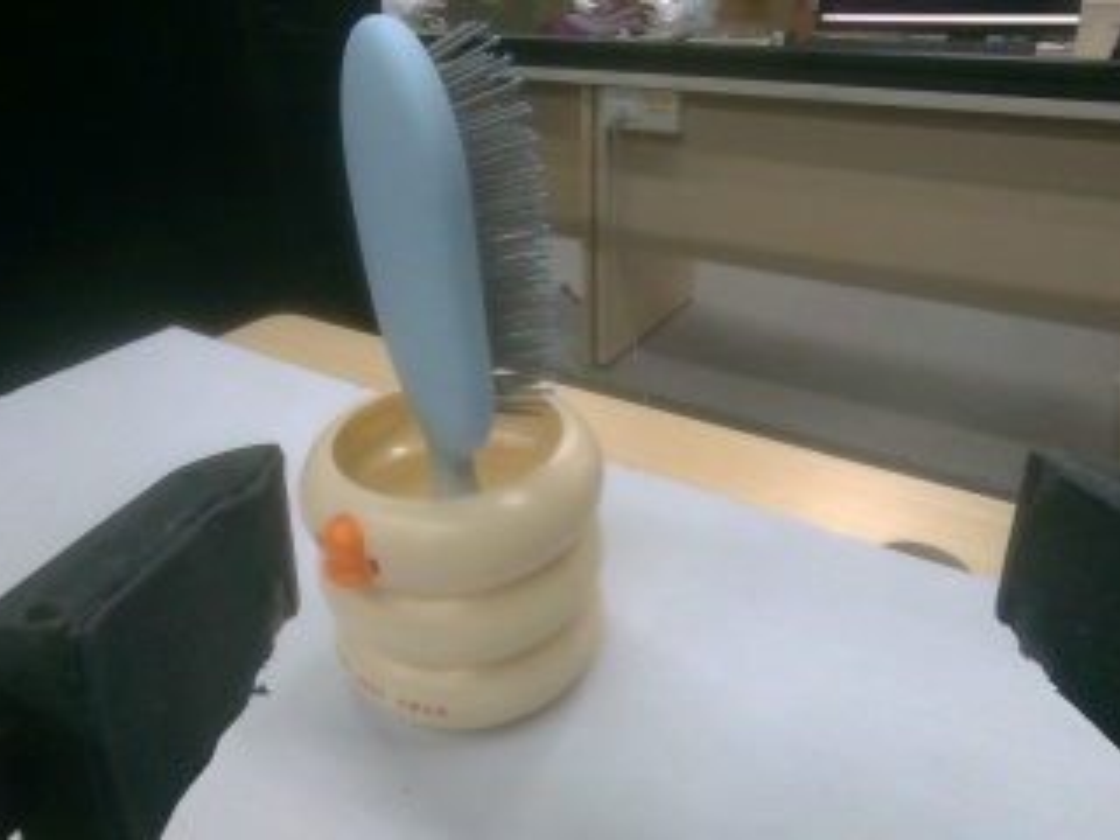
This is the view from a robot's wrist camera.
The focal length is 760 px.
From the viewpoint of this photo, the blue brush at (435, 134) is 6.2in away.
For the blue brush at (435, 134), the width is 1.8in.
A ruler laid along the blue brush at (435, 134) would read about 3.8in.
